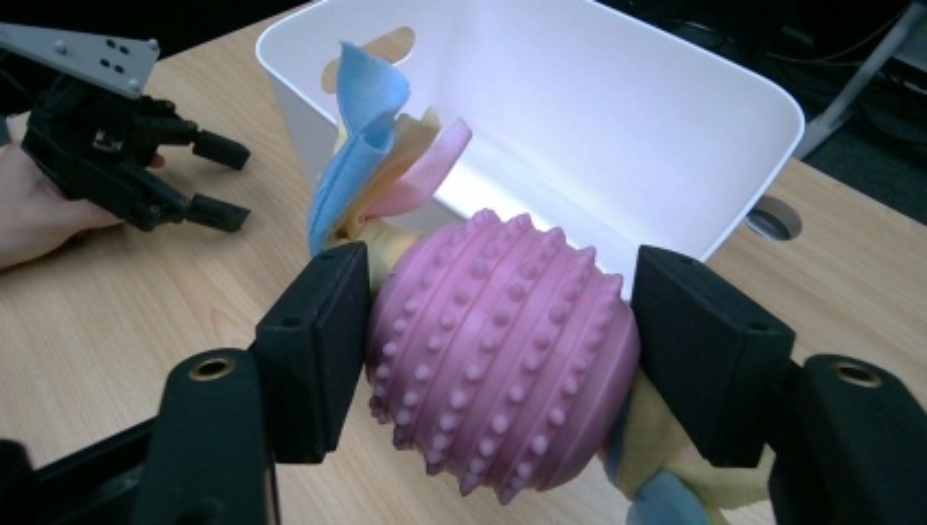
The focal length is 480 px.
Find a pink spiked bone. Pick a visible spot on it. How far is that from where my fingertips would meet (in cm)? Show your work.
Where the fingertips would meet: pixel (500, 290), depth ≈ 11.2 cm
Pink spiked bone: pixel (503, 351), depth ≈ 8.3 cm
Forward = object depth − fingertip depth = 8.3 − 11.2 = -2.9 cm
Right of the fingertips ≈ -0.2 cm
Down from the fingertips ≈ 0.9 cm
Straight-line distance = √(forward² + right² + down²) = √((-2.9)² + (-0.2)² + 0.9²) = 3.0 cm
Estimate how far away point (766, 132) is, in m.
0.251
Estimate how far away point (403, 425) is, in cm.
8.7
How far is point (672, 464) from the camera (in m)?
0.087
